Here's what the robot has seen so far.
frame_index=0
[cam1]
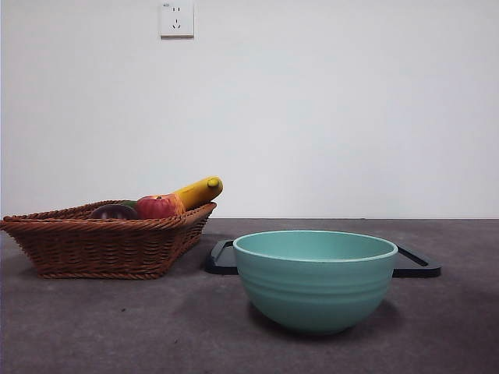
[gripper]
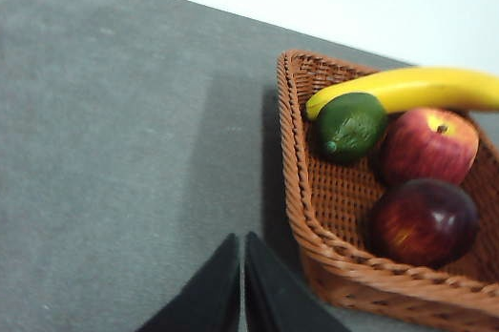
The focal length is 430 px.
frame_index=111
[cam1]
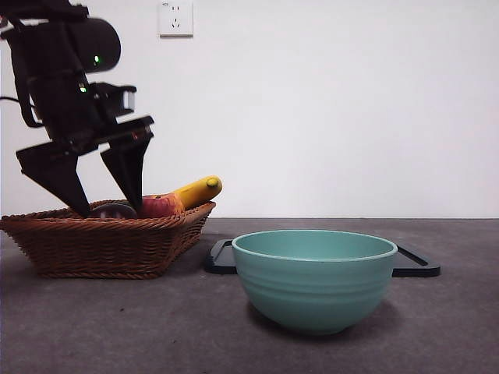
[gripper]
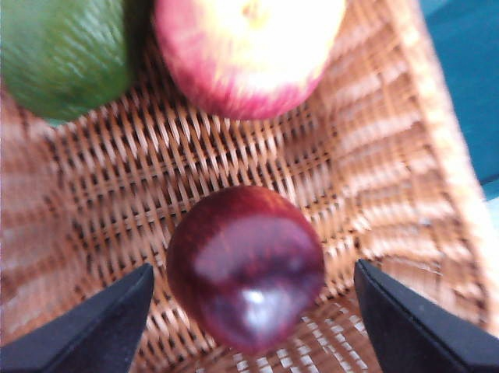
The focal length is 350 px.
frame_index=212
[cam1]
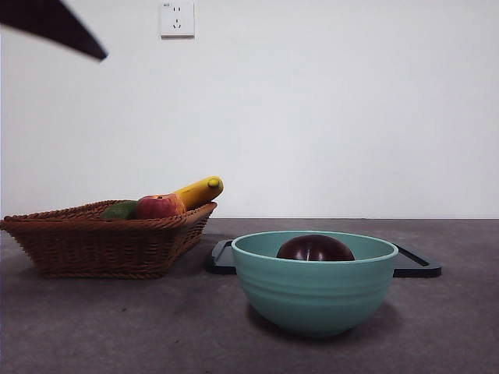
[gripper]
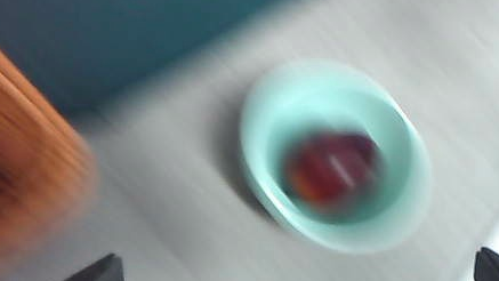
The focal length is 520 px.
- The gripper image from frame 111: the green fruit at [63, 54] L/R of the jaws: left
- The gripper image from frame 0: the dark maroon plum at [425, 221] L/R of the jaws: right
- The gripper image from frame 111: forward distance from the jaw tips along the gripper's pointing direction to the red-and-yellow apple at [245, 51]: 2.3 centimetres
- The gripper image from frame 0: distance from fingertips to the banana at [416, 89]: 34.2 centimetres
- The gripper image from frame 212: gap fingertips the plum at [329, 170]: 20.8 centimetres
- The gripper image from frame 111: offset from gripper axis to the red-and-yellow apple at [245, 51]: left 0.4 centimetres, then up 7.2 centimetres
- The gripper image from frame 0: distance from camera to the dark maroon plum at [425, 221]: 27.0 centimetres
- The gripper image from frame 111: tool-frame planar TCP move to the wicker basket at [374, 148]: right 5.4 centimetres, then up 3.0 centimetres
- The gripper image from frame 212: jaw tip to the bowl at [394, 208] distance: 23.2 centimetres
